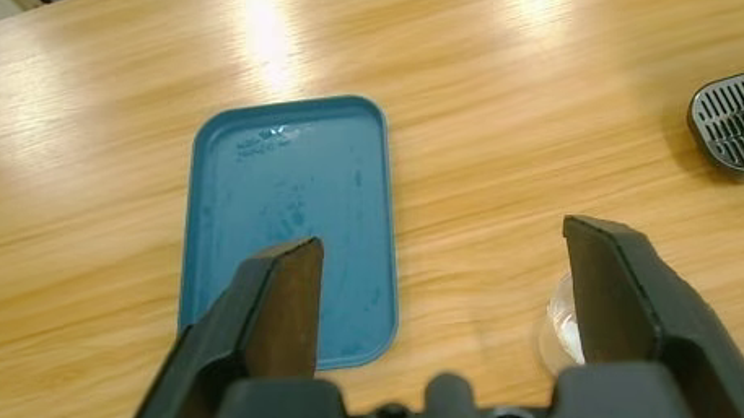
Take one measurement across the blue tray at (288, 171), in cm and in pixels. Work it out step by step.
True size ≈ 17.0 cm
Opposite edges: (186, 232), (391, 232)
Apparent size = 391 - 186 = 205 px
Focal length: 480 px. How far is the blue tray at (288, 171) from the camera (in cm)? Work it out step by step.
Distance = focal length · true size / apparent size = 480 · 17.0 / 205 = 39.8 cm
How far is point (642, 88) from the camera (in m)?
0.414
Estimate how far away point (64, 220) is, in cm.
42.3
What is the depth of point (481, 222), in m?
0.389
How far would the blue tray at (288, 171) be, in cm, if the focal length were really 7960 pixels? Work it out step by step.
Distance = focal length · true size / apparent size = 7960 · 17.0 / 205 = 660.1 cm
